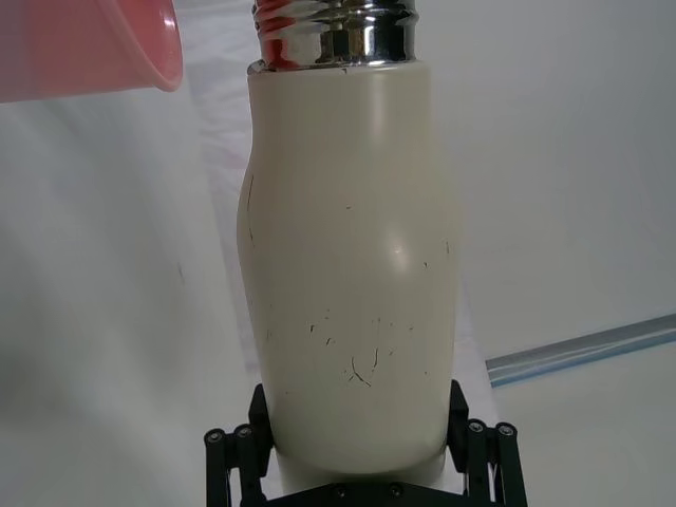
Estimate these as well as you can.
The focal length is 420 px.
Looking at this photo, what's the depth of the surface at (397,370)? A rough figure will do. Maybe 0.13 m.
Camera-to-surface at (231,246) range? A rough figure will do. About 0.57 m from the camera.
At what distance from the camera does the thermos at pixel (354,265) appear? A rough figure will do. Close to 0.11 m.
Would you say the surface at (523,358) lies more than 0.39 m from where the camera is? Yes
